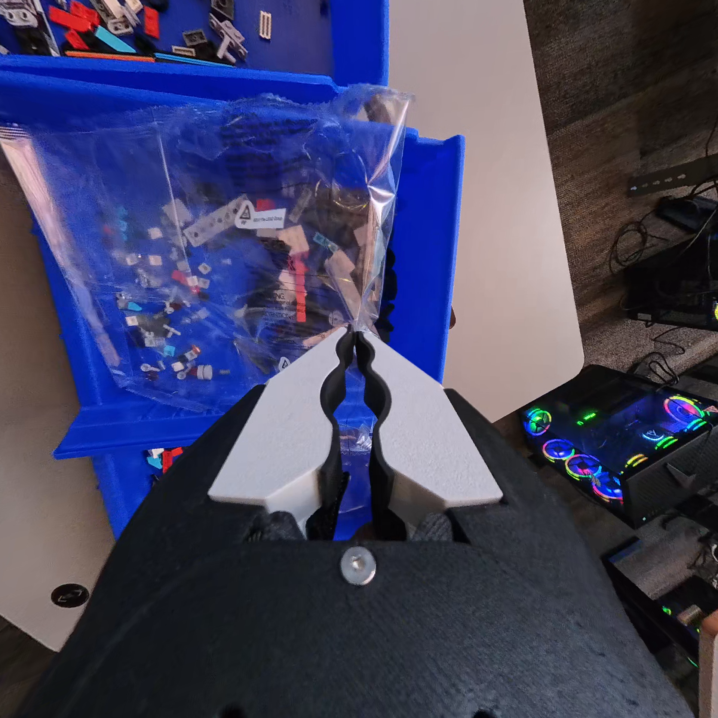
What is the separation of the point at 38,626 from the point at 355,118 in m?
0.58

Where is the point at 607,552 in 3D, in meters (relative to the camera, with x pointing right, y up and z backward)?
(1.534, -1.193, -1.860)

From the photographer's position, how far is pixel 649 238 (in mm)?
1288

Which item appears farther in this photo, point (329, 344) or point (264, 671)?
point (329, 344)

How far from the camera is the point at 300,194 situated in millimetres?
151

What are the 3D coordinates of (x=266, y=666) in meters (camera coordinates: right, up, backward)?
(-0.012, -0.041, -0.040)

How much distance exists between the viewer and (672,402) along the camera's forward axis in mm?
1106

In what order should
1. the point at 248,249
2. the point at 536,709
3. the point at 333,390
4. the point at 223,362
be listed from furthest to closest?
1. the point at 223,362
2. the point at 248,249
3. the point at 333,390
4. the point at 536,709

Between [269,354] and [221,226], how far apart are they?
0.267 ft

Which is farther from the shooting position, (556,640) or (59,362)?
(59,362)

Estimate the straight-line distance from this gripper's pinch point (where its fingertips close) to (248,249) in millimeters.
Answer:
84

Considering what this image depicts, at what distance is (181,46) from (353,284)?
0.26 meters

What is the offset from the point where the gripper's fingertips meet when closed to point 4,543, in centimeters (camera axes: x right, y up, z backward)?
(-36.2, -20.4, -15.6)

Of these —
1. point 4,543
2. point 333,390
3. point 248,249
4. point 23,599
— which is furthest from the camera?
point 23,599

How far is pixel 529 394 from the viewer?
0.41 m

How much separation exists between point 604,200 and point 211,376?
1.58 metres

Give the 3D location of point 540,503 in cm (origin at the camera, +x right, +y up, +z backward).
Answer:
(3.9, -3.1, -6.5)

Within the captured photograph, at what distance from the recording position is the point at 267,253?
0.569ft

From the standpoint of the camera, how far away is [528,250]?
1.151 ft

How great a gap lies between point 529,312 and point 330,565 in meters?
0.40

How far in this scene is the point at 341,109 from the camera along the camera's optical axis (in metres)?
0.12

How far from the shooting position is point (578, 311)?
1.31m

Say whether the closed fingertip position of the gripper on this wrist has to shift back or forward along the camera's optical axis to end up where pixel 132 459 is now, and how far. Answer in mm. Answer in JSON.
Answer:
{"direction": "forward", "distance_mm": 137}

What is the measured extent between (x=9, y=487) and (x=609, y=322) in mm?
1854

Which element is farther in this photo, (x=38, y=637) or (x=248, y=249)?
(x=38, y=637)

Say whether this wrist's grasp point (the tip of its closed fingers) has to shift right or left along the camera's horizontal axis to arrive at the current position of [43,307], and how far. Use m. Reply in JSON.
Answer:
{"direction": "left", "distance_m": 0.274}

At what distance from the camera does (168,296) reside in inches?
8.44
